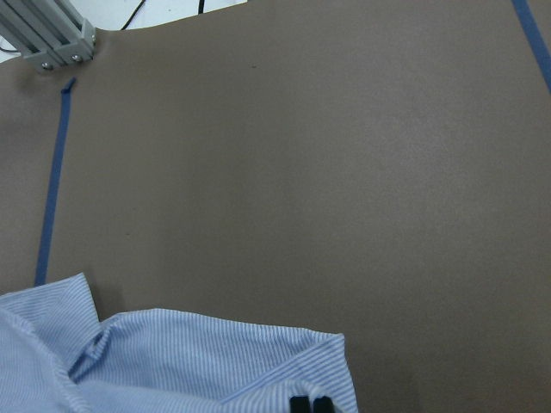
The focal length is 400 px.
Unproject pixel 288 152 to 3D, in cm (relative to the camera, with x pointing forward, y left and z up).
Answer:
(30.6, -0.9, 4.0)

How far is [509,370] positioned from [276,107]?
23.9 centimetres

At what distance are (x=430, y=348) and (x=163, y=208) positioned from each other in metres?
0.21

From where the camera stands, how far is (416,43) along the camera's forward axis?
31.6 centimetres

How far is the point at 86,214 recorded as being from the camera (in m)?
0.33

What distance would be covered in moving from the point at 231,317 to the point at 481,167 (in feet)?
0.65

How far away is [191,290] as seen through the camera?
282mm

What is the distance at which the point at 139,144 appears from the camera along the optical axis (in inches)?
13.44

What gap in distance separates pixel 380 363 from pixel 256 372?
0.249 ft

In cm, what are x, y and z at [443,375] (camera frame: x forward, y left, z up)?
(22.8, -9.6, -9.8)

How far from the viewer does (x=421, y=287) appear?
0.814 ft

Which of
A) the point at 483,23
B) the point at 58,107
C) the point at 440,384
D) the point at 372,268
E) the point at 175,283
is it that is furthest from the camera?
the point at 58,107

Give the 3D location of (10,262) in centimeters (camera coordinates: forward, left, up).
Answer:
(32.6, 21.8, -4.7)

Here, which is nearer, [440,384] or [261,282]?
[440,384]

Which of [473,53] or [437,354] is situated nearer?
[437,354]

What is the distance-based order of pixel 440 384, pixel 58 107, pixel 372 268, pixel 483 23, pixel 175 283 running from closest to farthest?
pixel 440 384 → pixel 372 268 → pixel 175 283 → pixel 483 23 → pixel 58 107

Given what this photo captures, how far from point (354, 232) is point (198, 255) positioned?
11.3cm

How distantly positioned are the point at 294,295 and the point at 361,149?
117 millimetres

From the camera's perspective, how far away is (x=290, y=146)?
0.31 m

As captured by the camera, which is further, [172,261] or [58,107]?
[58,107]

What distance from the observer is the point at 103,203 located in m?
0.33

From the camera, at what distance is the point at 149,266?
0.974 feet

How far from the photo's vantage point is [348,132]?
0.30 m
